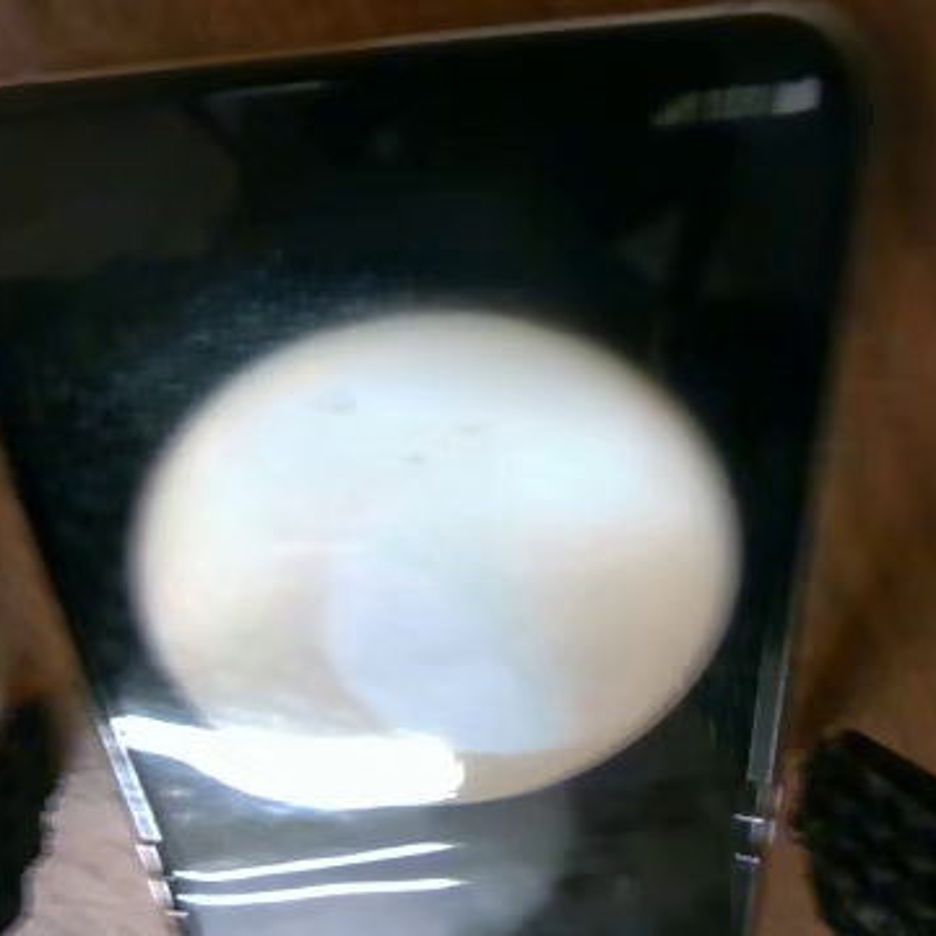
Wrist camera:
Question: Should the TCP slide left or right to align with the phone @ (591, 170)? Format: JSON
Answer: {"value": "right"}

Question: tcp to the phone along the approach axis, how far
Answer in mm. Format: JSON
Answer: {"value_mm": 6}

